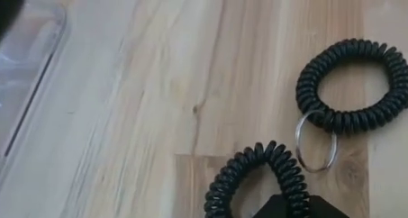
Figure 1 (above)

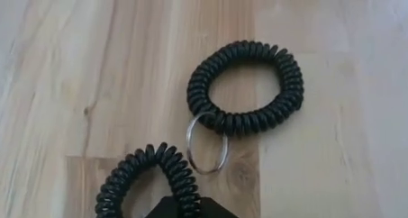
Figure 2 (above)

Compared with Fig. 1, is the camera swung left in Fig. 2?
no

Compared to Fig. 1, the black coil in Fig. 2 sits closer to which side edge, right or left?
left

